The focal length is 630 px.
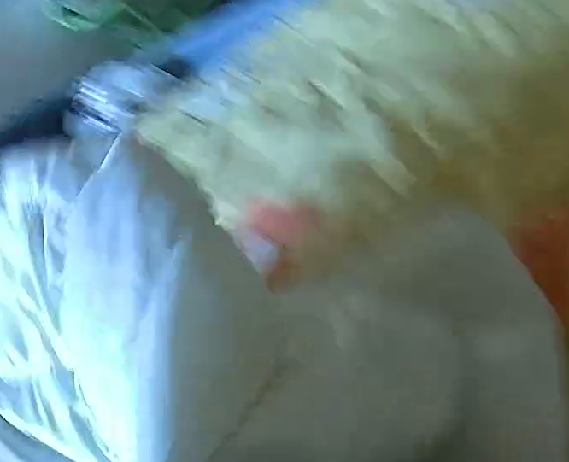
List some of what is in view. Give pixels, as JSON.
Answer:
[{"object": "white garment", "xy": [55, 358]}]

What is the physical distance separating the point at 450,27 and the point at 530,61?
0.10m

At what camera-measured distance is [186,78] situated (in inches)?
35.80

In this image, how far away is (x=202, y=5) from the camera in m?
2.19

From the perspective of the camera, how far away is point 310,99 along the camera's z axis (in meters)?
0.50

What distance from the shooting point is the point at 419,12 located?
1.595 ft

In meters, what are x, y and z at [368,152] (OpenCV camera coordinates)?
(0.052, -0.049, 0.391)

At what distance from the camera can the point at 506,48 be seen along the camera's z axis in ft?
1.22

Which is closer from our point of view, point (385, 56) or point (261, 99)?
point (385, 56)

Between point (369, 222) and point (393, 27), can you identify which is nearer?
point (369, 222)

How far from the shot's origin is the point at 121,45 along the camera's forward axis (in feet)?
8.24

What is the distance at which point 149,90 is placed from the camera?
0.88 meters

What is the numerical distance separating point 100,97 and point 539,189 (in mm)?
763

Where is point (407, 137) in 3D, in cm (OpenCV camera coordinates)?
(7.4, -5.7, 37.6)

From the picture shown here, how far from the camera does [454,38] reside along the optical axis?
1.394 feet

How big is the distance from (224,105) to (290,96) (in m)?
0.11

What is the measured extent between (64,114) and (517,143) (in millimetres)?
940

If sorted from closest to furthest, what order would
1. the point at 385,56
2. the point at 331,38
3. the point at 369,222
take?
the point at 369,222 → the point at 385,56 → the point at 331,38
